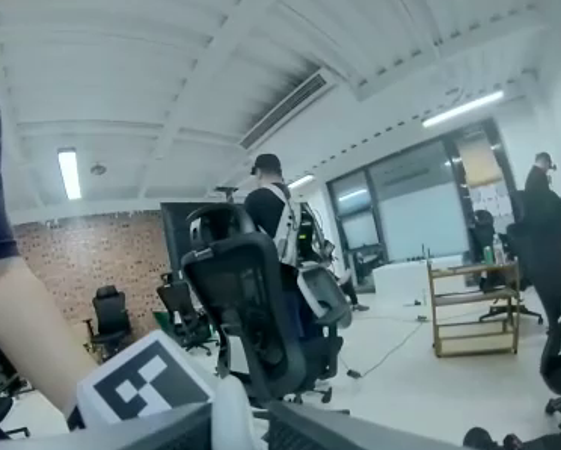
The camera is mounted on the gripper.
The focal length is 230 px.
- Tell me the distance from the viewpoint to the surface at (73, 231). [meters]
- Somewhere near 2.784 m.
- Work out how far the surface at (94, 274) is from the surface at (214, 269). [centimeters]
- Roughly 332.1 cm in a straight line.
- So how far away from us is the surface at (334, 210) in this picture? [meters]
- It's roughly 5.215 m from the lens.
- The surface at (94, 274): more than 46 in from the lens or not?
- Yes
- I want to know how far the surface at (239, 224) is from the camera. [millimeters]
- 815 mm, roughly.
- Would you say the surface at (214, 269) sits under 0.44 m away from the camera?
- No
